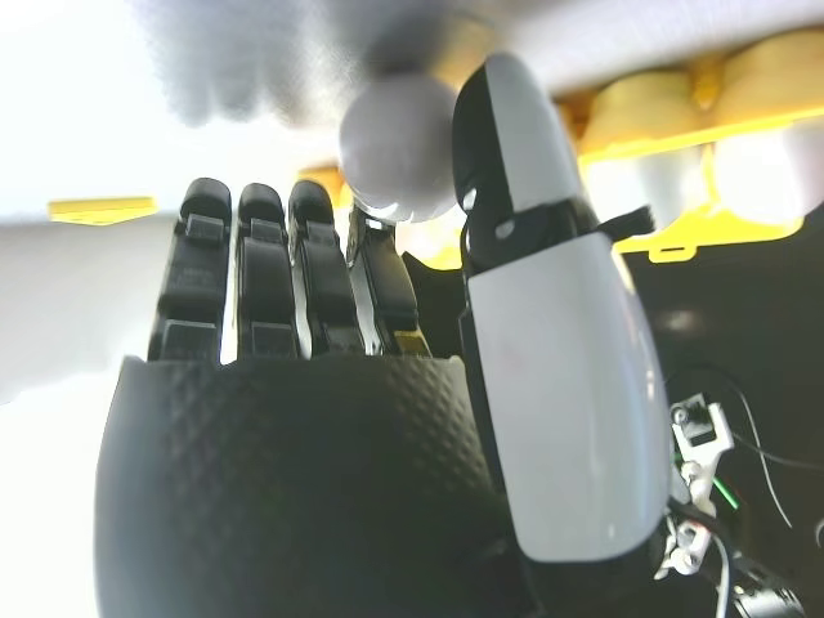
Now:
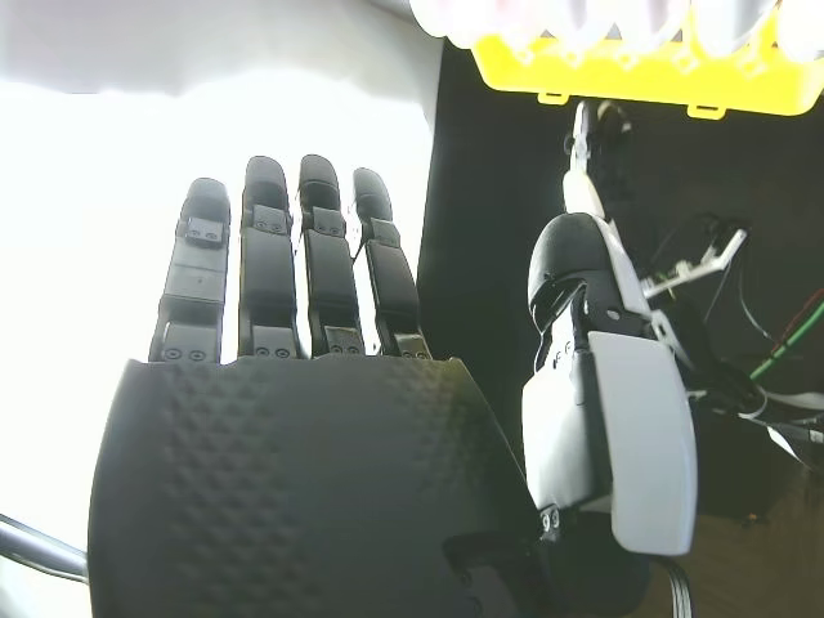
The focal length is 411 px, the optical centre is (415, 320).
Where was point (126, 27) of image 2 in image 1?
[51, 319]
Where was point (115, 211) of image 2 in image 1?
[54, 503]
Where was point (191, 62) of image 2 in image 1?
[127, 324]
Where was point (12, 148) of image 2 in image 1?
out of view
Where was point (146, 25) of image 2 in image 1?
[72, 309]
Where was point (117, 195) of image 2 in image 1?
[56, 484]
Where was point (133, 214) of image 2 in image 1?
[76, 498]
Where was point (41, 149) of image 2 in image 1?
out of view
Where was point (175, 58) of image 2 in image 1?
[109, 327]
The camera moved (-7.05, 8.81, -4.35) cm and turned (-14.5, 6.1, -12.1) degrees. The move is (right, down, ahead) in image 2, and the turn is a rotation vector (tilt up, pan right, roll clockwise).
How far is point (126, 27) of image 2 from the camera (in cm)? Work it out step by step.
Same point in image 1: (51, 319)
Lens distortion: too large to triangulate
Estimated depth ≈ 28.6 cm
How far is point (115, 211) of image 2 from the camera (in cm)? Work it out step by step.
Same point in image 1: (54, 503)
Lens distortion: too large to triangulate
Estimated depth ≈ 31.4 cm
